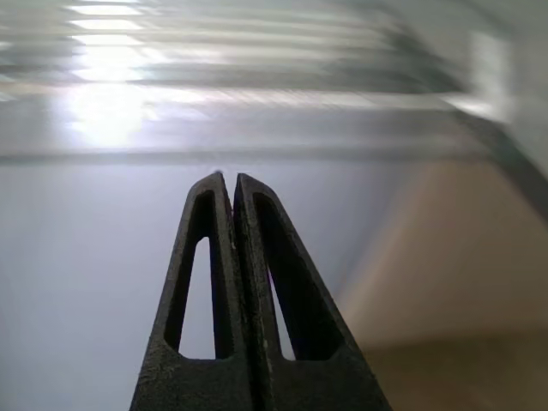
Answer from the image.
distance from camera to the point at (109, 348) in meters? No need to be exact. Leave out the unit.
0.86
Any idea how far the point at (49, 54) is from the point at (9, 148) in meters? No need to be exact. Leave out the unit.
0.11
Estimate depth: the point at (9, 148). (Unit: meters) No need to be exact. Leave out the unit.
0.53
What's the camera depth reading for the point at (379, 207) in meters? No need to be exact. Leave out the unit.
0.80
